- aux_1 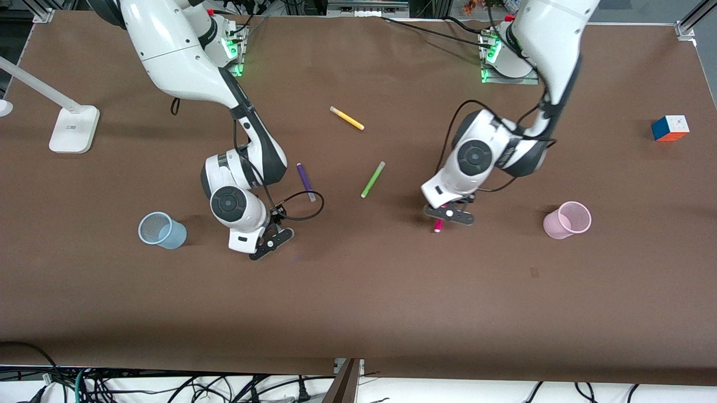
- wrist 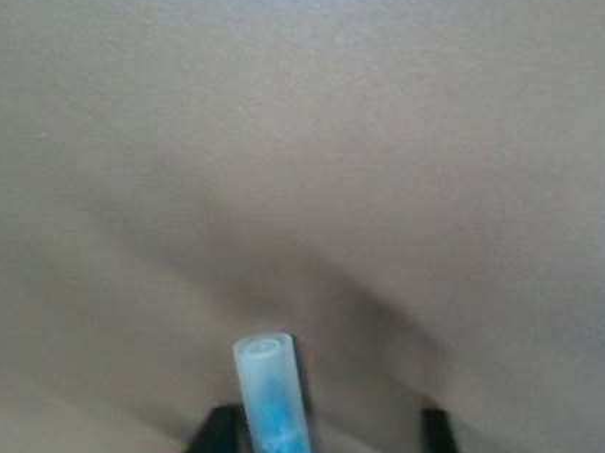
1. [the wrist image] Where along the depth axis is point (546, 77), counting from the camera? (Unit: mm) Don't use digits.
One hundred twenty-nine millimetres.
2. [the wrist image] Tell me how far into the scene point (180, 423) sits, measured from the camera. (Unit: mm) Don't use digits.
One hundred sixty-five millimetres.
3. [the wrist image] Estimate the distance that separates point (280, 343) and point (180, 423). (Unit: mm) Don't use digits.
Forty-two millimetres.
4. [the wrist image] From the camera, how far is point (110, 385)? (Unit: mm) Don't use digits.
One hundred sixty-five millimetres.
